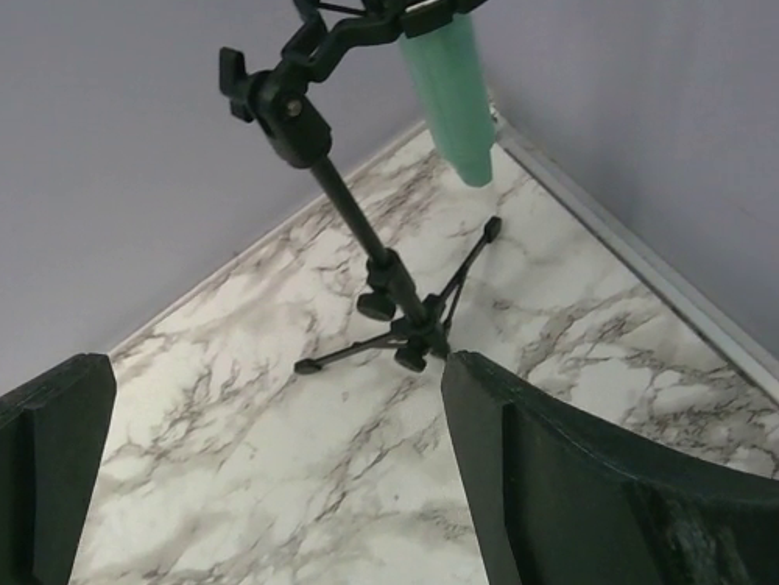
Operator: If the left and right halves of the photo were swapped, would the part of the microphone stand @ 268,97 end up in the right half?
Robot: yes
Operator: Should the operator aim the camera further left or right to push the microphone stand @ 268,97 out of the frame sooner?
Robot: right
